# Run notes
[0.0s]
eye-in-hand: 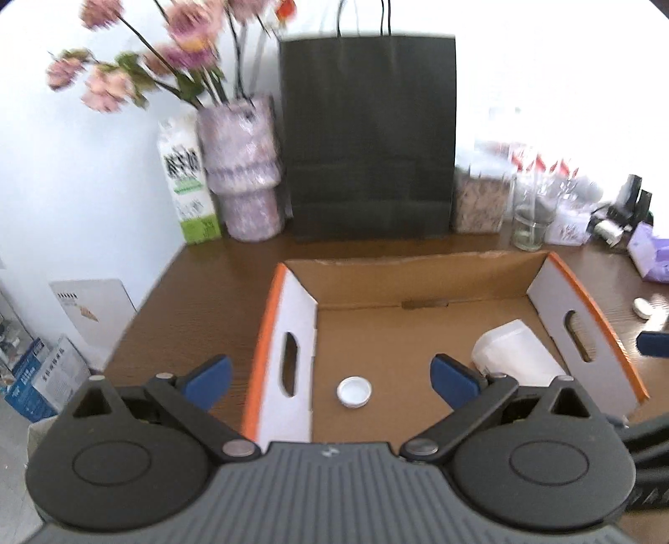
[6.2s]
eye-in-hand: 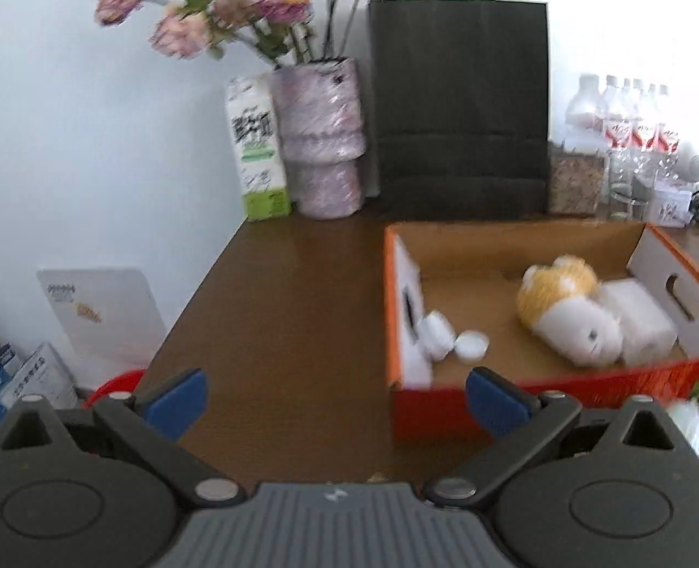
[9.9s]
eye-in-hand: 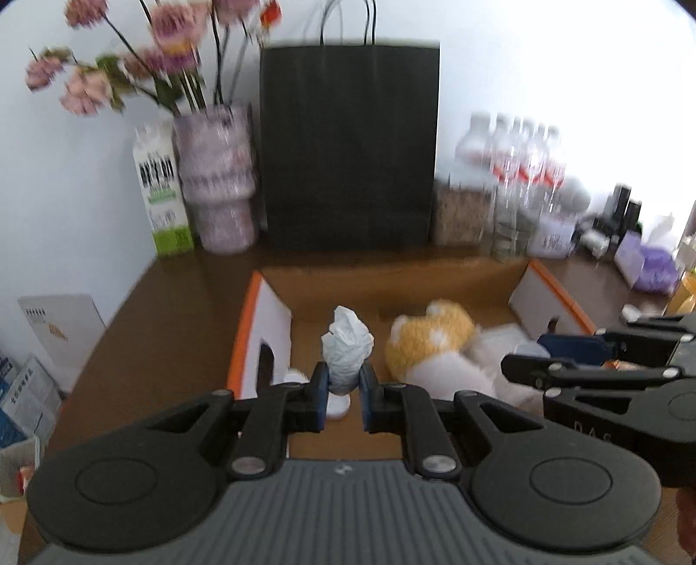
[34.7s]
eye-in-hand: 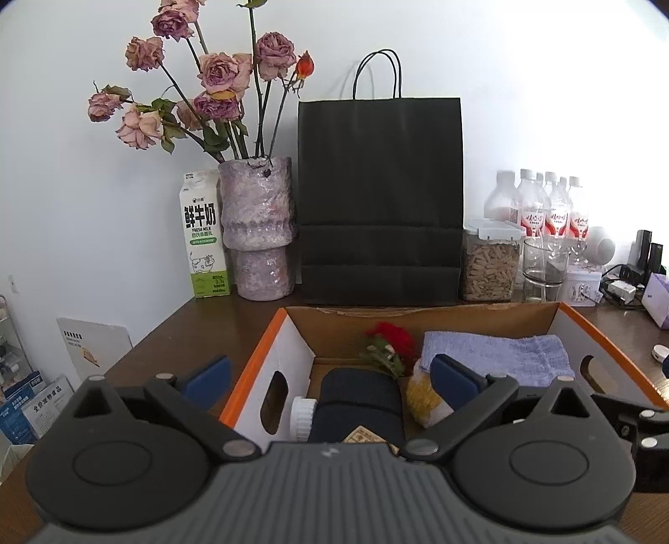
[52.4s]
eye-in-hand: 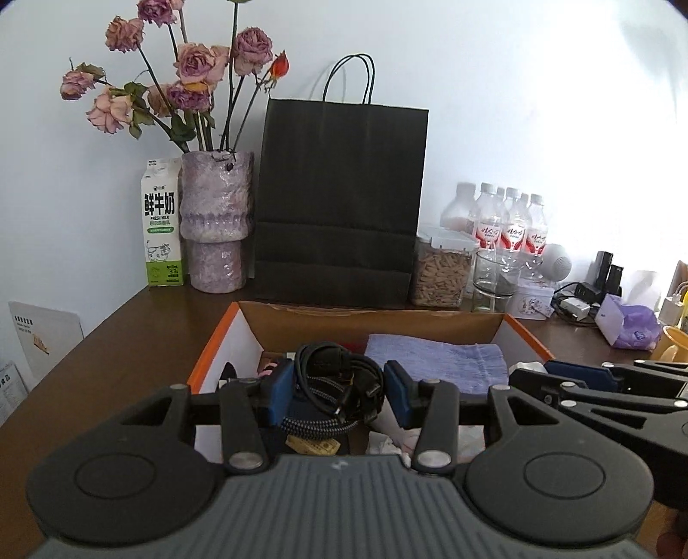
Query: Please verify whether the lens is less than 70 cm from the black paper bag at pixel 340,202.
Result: Yes.
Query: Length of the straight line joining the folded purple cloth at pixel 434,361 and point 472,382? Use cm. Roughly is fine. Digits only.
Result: 4
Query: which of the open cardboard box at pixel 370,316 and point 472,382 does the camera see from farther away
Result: open cardboard box at pixel 370,316
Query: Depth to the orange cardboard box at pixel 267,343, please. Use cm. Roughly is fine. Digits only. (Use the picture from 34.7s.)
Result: 27
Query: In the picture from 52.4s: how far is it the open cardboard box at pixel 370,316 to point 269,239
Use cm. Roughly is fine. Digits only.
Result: 23
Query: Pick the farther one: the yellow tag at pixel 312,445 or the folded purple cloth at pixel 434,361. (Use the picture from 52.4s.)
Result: folded purple cloth
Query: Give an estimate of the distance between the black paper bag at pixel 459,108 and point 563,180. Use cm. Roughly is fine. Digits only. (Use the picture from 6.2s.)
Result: 20
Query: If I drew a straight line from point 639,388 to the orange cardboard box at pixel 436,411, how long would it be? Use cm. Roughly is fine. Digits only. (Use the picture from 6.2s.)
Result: 16
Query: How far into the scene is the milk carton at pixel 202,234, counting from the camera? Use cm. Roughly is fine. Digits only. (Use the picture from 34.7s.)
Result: 52
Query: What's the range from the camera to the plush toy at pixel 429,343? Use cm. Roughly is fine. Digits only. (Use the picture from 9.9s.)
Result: 27
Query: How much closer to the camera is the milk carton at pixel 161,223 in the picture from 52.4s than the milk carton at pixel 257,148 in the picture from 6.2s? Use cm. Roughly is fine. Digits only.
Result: 10
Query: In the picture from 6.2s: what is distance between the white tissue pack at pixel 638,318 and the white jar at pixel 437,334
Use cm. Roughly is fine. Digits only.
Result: 20
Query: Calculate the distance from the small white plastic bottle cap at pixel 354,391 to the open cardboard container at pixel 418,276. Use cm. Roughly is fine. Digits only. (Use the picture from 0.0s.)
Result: 15
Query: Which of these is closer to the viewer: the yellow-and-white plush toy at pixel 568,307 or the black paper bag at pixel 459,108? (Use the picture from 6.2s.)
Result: yellow-and-white plush toy
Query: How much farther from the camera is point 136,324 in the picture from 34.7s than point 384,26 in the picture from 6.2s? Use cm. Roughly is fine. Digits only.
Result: 28
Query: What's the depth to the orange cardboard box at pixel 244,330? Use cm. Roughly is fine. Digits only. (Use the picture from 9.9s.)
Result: 26
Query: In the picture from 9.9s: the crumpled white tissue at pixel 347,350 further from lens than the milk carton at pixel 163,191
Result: No.
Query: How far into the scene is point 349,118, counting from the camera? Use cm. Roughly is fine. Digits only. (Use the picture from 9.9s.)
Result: 41
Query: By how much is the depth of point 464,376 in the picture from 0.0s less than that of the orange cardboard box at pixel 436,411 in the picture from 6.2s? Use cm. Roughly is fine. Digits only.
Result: 16
